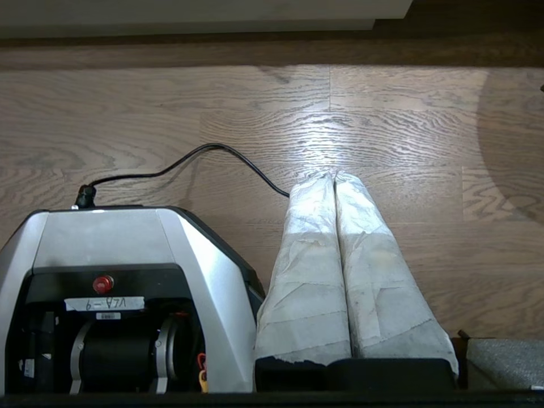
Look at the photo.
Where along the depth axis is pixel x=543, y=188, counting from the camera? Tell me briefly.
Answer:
From the viewpoint of this photo, pixel x=543, y=188 is 77.4 centimetres away.
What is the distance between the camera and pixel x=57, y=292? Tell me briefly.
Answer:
Pixel x=57, y=292 is at a depth of 60.6 centimetres.
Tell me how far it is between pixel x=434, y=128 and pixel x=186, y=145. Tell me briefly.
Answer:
The distance from pixel x=434, y=128 to pixel x=186, y=145 is 57.6 centimetres.
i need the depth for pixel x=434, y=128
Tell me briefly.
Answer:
From the lens, pixel x=434, y=128 is about 80.5 centimetres away.
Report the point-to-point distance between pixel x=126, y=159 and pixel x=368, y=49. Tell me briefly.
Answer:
Pixel x=126, y=159 and pixel x=368, y=49 sit about 61.9 centimetres from each other.
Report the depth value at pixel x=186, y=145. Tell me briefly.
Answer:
The depth of pixel x=186, y=145 is 85.9 centimetres.
